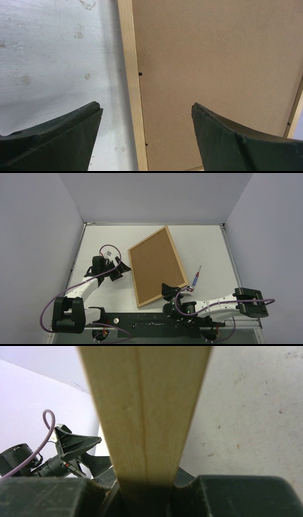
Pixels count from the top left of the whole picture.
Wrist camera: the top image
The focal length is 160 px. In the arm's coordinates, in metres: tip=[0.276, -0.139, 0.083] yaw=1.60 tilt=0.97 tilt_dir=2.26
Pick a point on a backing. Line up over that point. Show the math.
Backing: pixel (221, 53)
Where the gripper would land: (101, 86)
Gap right in the picture ≈ 0.157 m
Gap up in the picture ≈ 0.033 m
Picture right, in the arm's axes = (cos(yaw), sin(yaw)) = (cos(1.60), sin(1.60)) = (-0.029, 1.000)
Picture up, in the arm's axes = (-sin(yaw), cos(yaw)) = (-1.000, -0.029)
Move = gap right × picture right + gap up × picture up = 0.157 × (-0.029, 1.000) + 0.033 × (-1.000, -0.029) = (-0.038, 0.156) m
New position = tip + move = (0.276, -0.139) + (-0.038, 0.156) = (0.238, 0.017) m
Distance to move = √((-0.038)² + 0.156²) = 0.161 m
Lined up already (within 0.02 m)? 0.161 ≥ 0.02, so no
